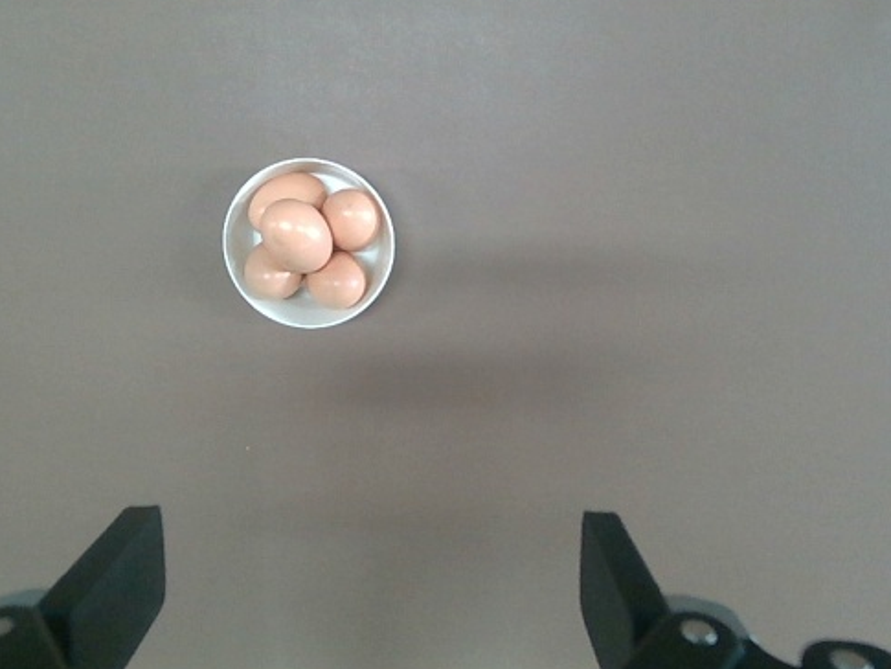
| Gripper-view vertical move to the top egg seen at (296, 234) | Up. |
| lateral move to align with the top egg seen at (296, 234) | Left: 72 millimetres. |
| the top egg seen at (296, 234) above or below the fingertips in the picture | Above. |
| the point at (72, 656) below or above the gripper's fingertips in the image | Below. |
